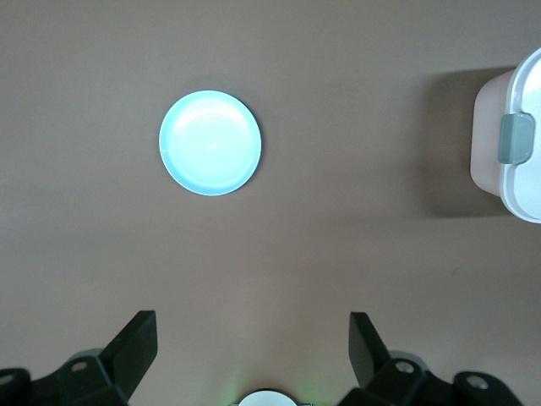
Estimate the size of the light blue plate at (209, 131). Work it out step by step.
Actual size ≈ 18.4 cm
Edge pixels: (210, 90), (210, 194)
Size in the image = 194 − 90 = 104 px
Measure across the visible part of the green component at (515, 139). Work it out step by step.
Actual size ≈ 6.3 cm
Edge pixels: (514, 163), (518, 114)
Size in the image = √((518 − 514)² + (163 − 114)²) = 49 px
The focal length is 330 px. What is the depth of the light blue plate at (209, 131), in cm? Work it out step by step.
Depth = focal length × actual size ÷ size in the image = 330 × 18.4 ÷ 104 = 58.4 cm
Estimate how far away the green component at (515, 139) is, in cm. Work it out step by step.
Depth = focal length × actual size ÷ size in the image = 330 × 6.3 ÷ 49 = 42.4 cm
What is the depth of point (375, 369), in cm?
11.4
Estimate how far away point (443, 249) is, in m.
0.62
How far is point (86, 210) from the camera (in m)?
0.64
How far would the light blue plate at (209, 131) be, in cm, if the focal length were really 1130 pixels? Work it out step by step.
Depth = focal length × actual size ÷ size in the image = 1130 × 18.4 ÷ 104 = 199.9 cm
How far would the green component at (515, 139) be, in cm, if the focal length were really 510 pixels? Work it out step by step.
Depth = focal length × actual size ÷ size in the image = 510 × 6.3 ÷ 49 = 65.6 cm
